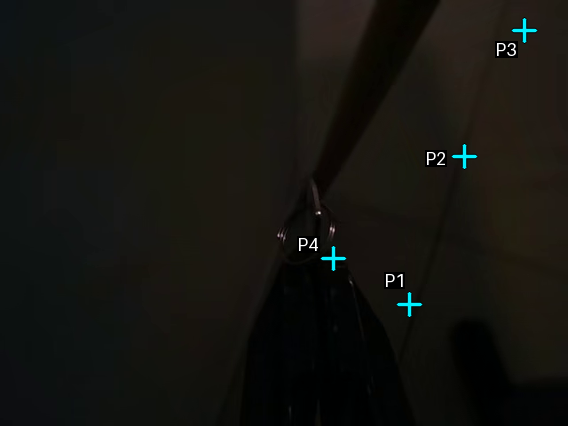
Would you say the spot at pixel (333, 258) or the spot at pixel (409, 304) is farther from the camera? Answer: The spot at pixel (409, 304).
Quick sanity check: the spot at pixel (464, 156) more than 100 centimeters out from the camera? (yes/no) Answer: No.
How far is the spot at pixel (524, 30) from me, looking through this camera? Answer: About 75.7 centimeters.
